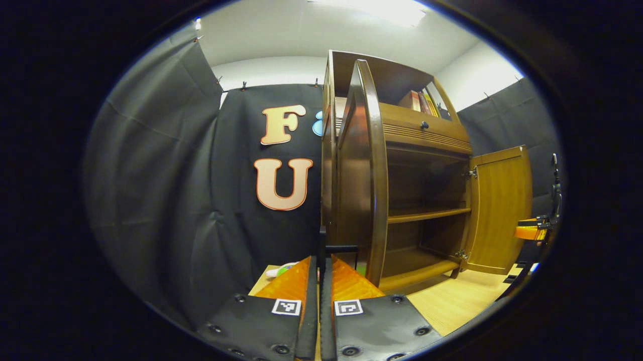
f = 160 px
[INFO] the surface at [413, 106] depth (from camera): 59.3 centimetres
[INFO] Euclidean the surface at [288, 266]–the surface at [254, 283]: 63.4 centimetres
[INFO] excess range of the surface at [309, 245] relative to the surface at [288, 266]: 38.8 centimetres
